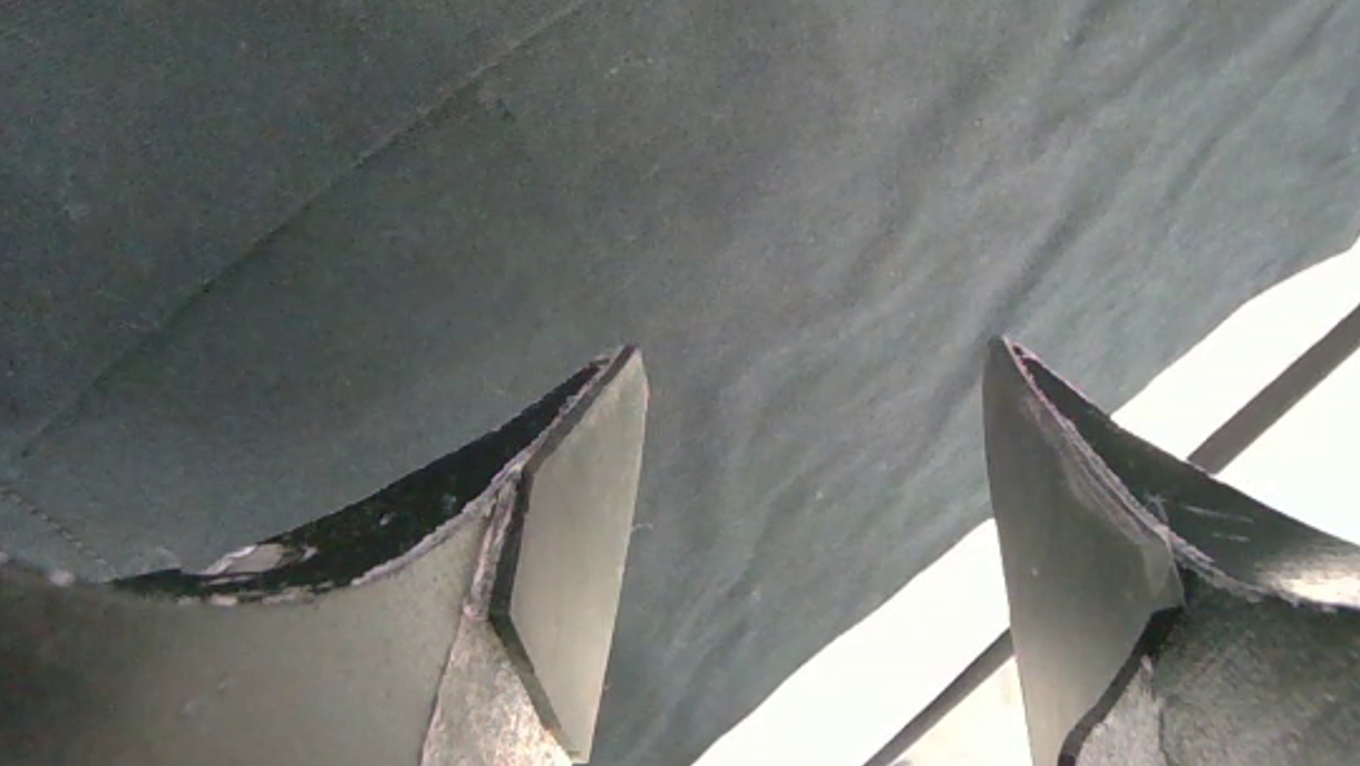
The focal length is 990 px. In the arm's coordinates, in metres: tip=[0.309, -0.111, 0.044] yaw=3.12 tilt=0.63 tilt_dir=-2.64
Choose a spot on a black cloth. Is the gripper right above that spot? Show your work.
Black cloth: at (492, 11)
Going straight down, the gripper lands at: (693, 249)
Offset right in the picture ≈ -0.028 m
Offset up in the picture ≈ 0.051 m
Picture right, in the arm's axes = (cos(yaw), sin(yaw)) = (cos(3.12), sin(3.12)) = (-1.000, 0.022)
Picture up, in the arm's axes = (-sin(yaw), cos(yaw)) = (-0.022, -1.000)
Move = offset right × picture right + offset up × picture up = -0.028 × (-1.000, 0.022) + 0.051 × (-0.022, -1.000) = (0.027, -0.052) m
Target = tip + move = (0.309, -0.111) + (0.027, -0.052) = (0.336, -0.163) m
Length of the move = √(0.027² + (-0.052)²) = 0.059 m
Lined up (within 0.02 m)? 0.059 ≥ 0.02, so no
